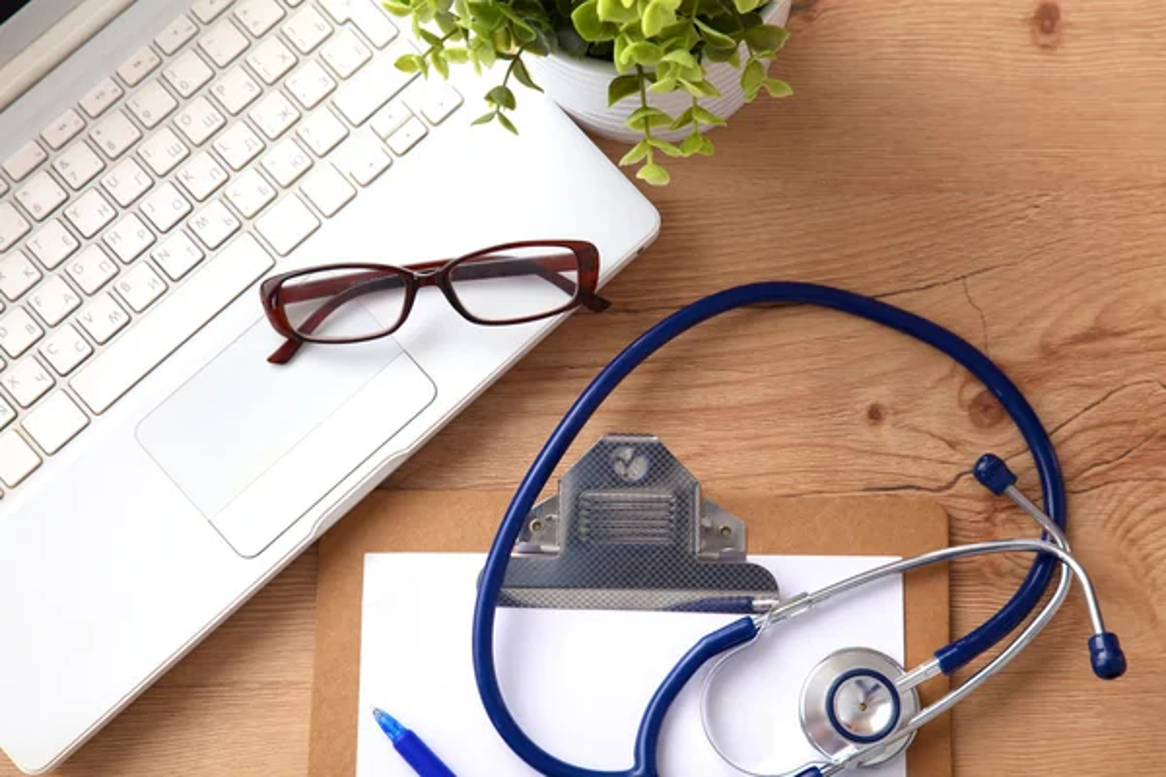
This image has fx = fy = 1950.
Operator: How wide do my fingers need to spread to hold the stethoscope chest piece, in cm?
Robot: 4.6
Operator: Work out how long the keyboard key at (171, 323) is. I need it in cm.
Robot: 9.3
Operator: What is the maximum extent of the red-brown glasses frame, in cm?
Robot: 13.5
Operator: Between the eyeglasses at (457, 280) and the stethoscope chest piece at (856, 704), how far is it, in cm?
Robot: 23.5
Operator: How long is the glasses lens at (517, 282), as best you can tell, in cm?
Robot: 5.1
